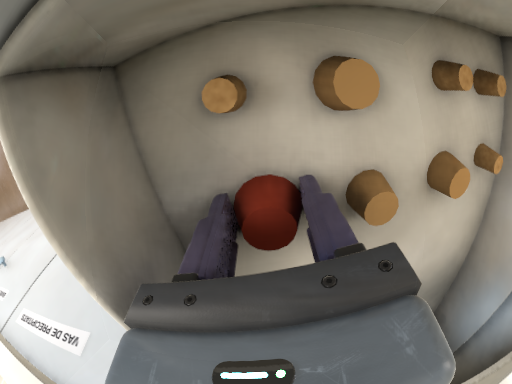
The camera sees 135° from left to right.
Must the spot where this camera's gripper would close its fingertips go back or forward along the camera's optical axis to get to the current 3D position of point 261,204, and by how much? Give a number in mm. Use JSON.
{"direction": "back", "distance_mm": 28}

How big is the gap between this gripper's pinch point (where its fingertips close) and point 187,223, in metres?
0.07

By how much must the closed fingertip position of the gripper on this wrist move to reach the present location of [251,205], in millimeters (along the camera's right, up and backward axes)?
(-10, -1, 25)

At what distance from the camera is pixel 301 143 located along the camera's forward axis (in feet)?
0.44

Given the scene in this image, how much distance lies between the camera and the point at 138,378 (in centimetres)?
3.7

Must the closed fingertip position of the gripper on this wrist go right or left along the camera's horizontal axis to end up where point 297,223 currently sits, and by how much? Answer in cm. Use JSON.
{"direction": "right", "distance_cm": 1.8}

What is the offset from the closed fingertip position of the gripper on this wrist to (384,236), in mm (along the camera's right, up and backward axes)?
(108, -33, -17)

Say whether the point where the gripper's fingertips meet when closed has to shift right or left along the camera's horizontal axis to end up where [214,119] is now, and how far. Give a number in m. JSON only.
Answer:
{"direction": "left", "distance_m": 0.034}

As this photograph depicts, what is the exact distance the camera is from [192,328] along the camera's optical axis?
0.171 ft

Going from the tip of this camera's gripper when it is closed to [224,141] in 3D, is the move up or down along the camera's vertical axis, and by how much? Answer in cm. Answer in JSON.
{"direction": "up", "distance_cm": 3.9}

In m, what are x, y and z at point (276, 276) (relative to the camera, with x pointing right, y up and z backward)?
(0.006, -0.026, -0.063)

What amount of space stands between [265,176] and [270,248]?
0.05 metres

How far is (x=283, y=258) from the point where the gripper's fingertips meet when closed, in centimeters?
6.0

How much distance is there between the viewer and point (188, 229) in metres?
0.17

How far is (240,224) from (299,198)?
1.71 inches

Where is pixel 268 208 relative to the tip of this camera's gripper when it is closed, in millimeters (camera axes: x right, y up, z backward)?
(-1, -3, 30)

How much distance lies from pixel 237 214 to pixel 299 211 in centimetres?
4.1

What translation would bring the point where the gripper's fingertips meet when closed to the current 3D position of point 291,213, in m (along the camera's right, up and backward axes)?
(0.013, -0.006, 0.028)

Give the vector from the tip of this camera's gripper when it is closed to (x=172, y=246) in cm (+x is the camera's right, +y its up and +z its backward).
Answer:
(-7.4, -3.7, -0.8)

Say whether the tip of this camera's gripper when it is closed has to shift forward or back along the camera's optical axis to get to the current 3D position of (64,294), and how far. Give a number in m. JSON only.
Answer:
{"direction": "forward", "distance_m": 0.077}
